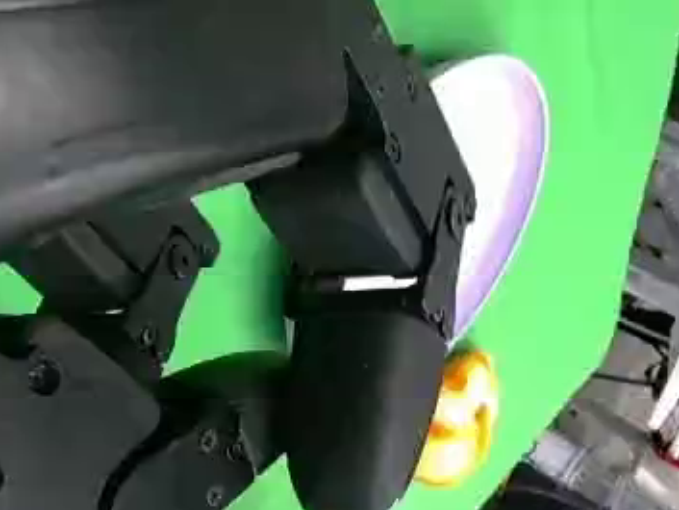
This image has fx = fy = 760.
Prompt: For the log: distance between pixel (222,318) and pixel (528,151)?
[A] 0.9 meters
[B] 0.2 meters
[C] 0.4 meters
[D] 0.1 meters
Response: B

Prompt: Of pixel (587,462) and the plate @ (502,143), is the latter farther from the camera?
[A] No
[B] Yes
Response: A

Prompt: Is pixel (635,399) nearer the camera than pixel (549,68), or is it the reverse?
[A] pixel (635,399)
[B] pixel (549,68)
Response: B

